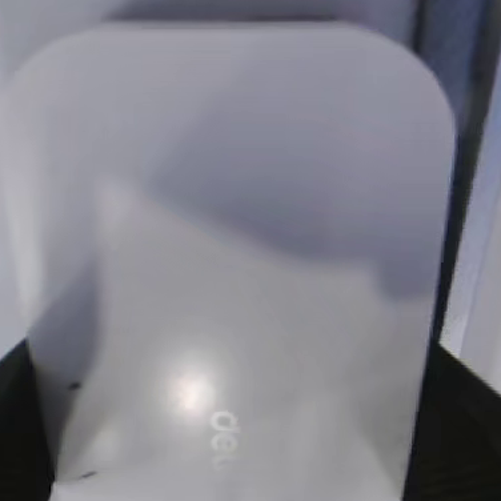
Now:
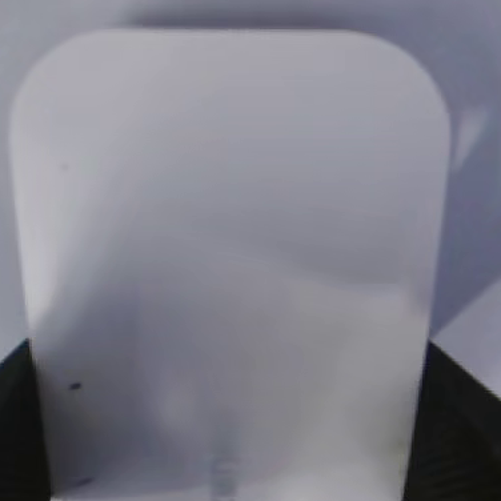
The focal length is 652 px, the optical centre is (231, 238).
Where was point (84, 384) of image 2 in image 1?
moved
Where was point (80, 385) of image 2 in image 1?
moved
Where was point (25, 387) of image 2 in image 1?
on the gripper
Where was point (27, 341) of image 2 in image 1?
on the gripper
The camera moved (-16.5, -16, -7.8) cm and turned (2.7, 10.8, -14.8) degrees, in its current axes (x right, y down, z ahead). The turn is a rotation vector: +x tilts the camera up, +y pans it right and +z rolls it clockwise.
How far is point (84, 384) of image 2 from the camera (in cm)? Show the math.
Same point in image 1: it moved, so can't triangulate
Estimated depth ~ 10.6 cm
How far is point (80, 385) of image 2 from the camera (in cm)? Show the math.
Same point in image 1: it moved, so can't triangulate
Estimated depth ~ 10.6 cm
